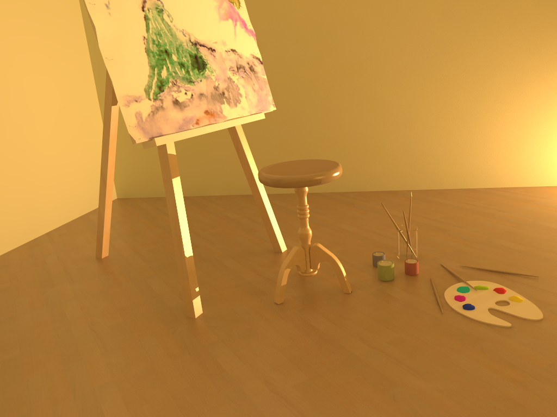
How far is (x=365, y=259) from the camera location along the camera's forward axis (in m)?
2.39

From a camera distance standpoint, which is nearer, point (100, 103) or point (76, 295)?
point (76, 295)

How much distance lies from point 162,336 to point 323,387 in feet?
2.29

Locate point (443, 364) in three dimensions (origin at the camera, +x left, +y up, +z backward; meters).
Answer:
(-0.52, -0.49, -1.53)

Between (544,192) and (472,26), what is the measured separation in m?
1.19

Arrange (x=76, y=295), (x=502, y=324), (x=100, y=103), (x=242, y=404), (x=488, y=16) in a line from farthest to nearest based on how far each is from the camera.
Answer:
(x=100, y=103)
(x=488, y=16)
(x=76, y=295)
(x=502, y=324)
(x=242, y=404)

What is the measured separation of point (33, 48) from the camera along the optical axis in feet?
10.8

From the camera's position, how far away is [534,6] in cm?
304

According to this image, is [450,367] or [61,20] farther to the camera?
[61,20]

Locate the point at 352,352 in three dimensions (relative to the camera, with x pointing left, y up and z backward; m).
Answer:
(-0.25, -0.49, -1.64)

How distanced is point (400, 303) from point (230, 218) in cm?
162

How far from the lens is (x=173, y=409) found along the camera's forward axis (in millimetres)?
1438

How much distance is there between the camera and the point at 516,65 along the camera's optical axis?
3159 millimetres

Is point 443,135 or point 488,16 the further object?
point 443,135

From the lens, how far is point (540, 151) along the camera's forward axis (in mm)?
3274

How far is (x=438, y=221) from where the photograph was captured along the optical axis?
284 cm

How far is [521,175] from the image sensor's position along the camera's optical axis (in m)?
3.35

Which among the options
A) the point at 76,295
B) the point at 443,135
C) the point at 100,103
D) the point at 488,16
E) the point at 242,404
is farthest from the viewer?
the point at 100,103

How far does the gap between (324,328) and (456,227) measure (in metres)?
1.27

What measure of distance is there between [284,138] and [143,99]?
1961 millimetres

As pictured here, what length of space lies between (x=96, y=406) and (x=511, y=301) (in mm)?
1522

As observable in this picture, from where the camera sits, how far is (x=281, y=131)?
367 cm

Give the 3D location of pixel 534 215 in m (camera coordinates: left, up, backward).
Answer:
(-1.48, -0.04, -2.78)
